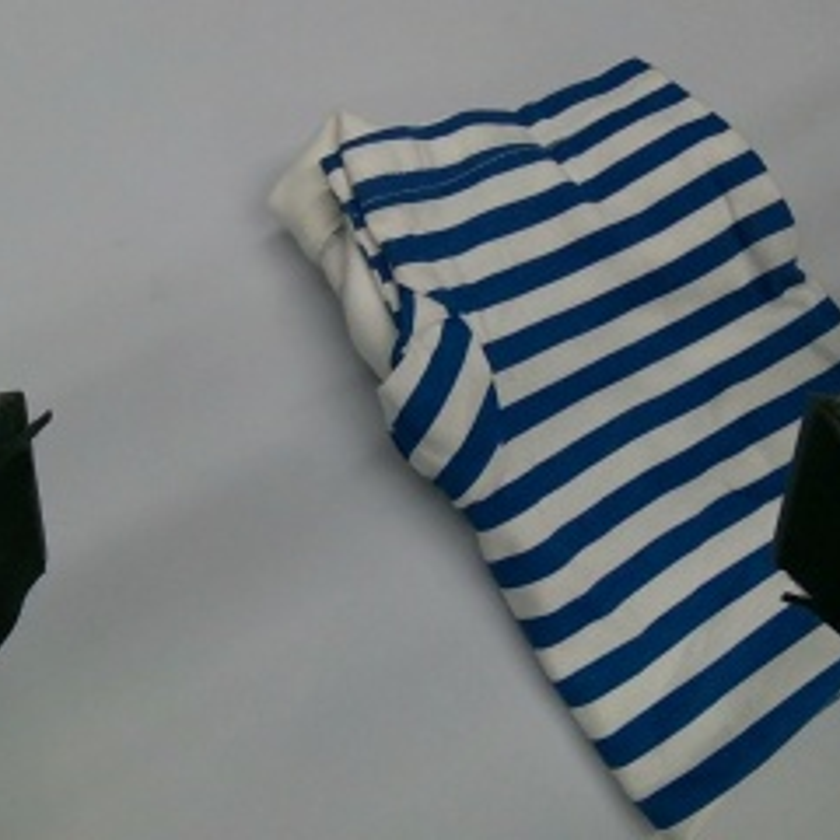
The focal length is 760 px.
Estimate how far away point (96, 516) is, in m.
0.212
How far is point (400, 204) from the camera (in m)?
0.217
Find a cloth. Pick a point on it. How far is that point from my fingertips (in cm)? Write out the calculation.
Where the fingertips would meet: pixel (425, 470), depth: about 11.4 cm
Cloth: pixel (600, 337), depth: about 23.2 cm
Forward = object depth - fingertip depth = 23.2 - 11.4 = 11.8 cm
Right of the fingertips: about 6.4 cm
Down from the fingertips: about -3.3 cm
Total distance = sqrt(forward^2 + right^2 + down^2) = sqrt(11.8^2 + 6.4^2 + (-3.3)^2) = 13.8 cm
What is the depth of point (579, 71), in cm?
29.3
